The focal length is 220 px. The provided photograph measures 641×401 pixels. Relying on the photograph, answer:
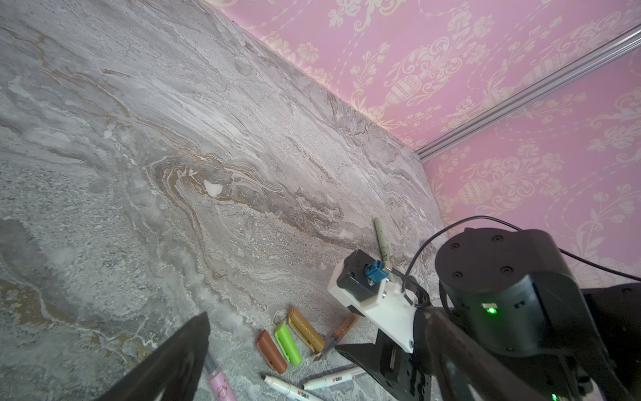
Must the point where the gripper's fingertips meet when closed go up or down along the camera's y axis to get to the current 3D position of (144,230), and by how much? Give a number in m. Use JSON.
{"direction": "up", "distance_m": 0.022}

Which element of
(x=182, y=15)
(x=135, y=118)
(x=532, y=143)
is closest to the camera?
(x=135, y=118)

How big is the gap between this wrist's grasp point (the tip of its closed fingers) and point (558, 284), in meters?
0.141

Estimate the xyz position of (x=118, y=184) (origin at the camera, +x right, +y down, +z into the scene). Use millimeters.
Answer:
(-179, -10, 201)

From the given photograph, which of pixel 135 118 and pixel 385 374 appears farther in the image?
pixel 135 118

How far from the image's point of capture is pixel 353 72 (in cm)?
55.7

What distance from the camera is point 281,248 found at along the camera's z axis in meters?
0.290

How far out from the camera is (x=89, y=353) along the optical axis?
0.155 metres

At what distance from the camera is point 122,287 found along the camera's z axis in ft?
0.584

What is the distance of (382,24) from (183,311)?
571mm

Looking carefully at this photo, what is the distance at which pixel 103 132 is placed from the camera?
0.209 m

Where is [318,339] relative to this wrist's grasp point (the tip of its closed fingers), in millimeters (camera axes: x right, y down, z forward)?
(1, 105, 167)

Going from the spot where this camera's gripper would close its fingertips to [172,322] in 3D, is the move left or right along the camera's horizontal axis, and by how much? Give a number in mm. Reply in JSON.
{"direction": "left", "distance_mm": 123}

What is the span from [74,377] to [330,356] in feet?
0.757

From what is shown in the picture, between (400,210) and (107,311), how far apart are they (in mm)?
542

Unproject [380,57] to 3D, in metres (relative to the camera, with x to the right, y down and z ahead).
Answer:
(0.149, -0.308, 0.532)

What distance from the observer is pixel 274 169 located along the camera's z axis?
0.334 m

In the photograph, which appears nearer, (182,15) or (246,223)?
(246,223)

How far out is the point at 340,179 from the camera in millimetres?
440

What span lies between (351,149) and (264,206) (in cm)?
29.0

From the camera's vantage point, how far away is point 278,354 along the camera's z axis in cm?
22.8

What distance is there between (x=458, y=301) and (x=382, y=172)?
44.9 cm

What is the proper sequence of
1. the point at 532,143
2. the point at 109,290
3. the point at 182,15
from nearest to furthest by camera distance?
the point at 109,290 → the point at 182,15 → the point at 532,143

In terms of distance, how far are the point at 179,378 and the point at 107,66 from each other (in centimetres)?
29.4

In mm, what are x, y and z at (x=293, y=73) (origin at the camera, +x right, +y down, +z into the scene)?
(-52, -243, 474)

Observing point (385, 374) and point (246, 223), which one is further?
point (246, 223)

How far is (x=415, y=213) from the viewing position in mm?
624
